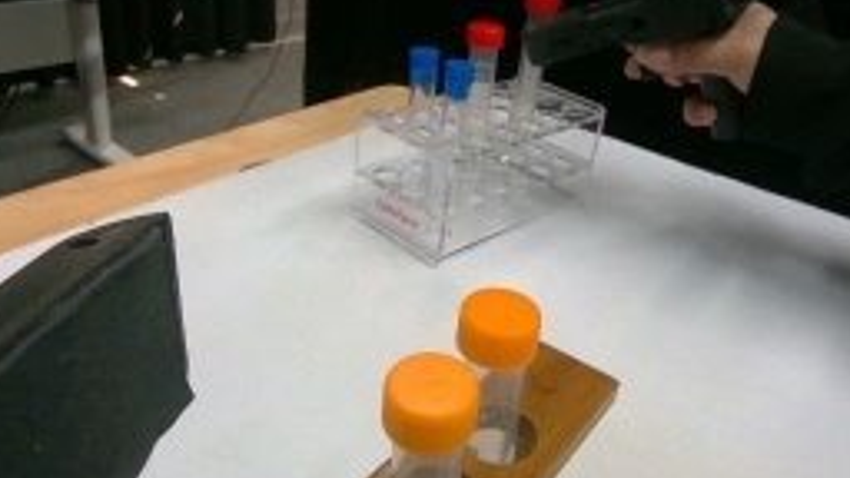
Between the orange cap at column 433, row 386 and the blue cap at column 456, row 68, the one closer to the camera is the orange cap.
A gripper closing on the orange cap at column 433, row 386 needs an opening of about 0.020 meters.
